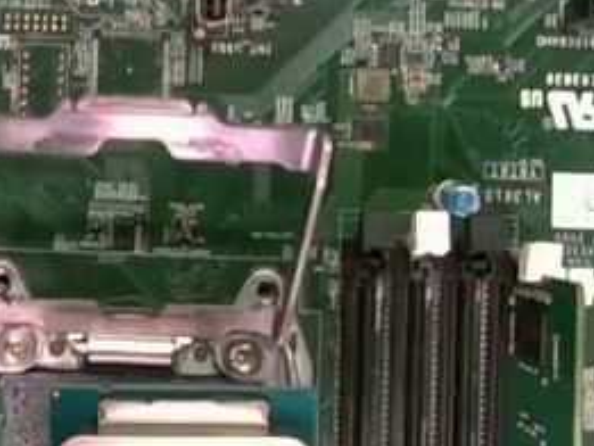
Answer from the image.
Query: Tell me the distance between the camera and the surface at (365, 10). [mm]
Result: 194 millimetres.
Query: The raised load plate at (137, 226) — depth (mm)?
Result: 188 millimetres.
Query: what depth is the surface at (1, 422) at
[mm]
Result: 184 millimetres.
Query: Give the depth of the surface at (39, 71) relative to the camera. [mm]
Result: 183 millimetres.
Query: In this picture, how far from the camera is the surface at (497, 262) (mm)?
Result: 192 millimetres.
